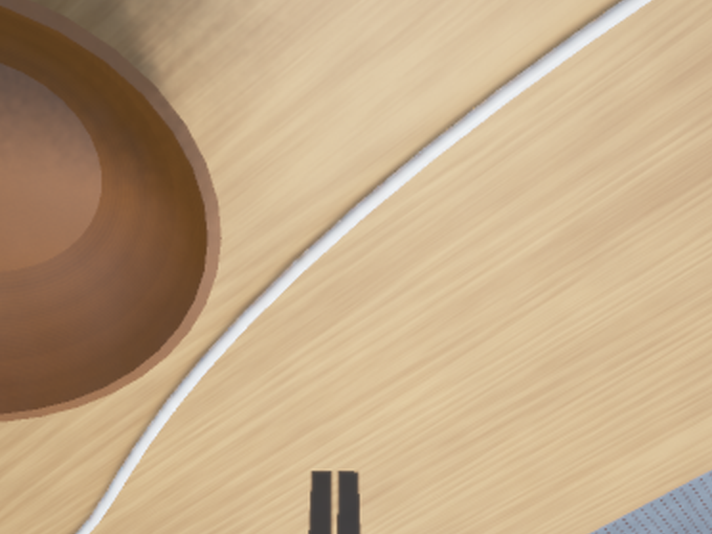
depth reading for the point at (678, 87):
21.2 centimetres
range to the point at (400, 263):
22.8 centimetres
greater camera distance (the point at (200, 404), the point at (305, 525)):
the point at (305, 525)
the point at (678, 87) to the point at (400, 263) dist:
9.0 centimetres
